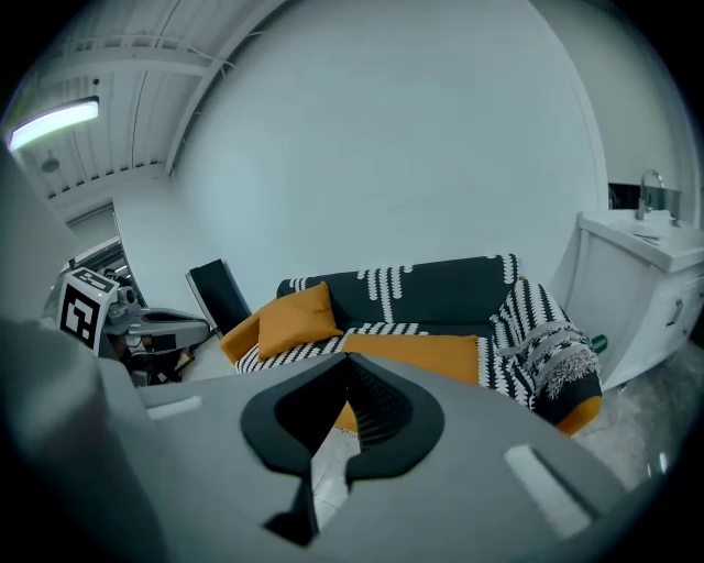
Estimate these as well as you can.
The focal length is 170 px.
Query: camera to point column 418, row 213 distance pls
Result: It's 27.3 inches away.
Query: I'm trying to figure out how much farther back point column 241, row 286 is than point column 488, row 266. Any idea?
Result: 44.9 inches behind.
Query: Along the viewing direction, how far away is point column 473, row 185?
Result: 21.2 inches.
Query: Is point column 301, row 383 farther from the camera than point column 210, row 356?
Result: no
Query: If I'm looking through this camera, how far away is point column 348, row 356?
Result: Close to 3.9 inches.
